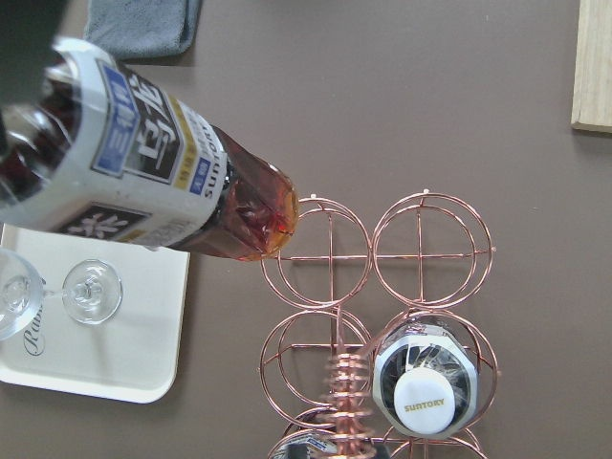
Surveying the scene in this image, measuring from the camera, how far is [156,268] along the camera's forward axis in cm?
47.9

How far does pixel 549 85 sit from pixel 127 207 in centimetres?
43.8

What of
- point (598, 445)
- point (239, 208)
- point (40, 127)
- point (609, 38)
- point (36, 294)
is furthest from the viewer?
point (609, 38)

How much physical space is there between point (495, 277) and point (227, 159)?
12.76 inches

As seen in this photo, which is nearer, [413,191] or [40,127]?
[40,127]

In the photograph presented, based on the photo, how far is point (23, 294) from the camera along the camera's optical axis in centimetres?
35.0

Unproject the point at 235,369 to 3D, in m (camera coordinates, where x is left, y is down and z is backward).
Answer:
(0.073, 0.141, -0.458)

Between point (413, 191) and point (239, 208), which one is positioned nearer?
point (239, 208)

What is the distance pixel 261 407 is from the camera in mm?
450

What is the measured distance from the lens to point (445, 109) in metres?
0.458

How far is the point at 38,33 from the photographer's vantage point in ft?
0.418

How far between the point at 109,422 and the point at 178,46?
1.357 ft

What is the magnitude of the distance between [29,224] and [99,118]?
1.99 inches

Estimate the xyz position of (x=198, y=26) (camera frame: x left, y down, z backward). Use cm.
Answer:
(12.3, -23.5, -50.7)

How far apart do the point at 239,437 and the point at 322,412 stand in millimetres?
91

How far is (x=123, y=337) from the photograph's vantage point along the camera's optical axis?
0.476 metres

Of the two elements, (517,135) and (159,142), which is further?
(517,135)

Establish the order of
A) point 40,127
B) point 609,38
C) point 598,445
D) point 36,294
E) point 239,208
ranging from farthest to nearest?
point 609,38 → point 598,445 → point 36,294 → point 239,208 → point 40,127

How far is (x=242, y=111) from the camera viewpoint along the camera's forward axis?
488mm

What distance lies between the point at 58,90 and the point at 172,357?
369 millimetres

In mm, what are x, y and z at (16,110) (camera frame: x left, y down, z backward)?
(92, -38, -140)

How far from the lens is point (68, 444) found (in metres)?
0.472

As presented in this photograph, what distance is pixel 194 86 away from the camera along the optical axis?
19.64 inches
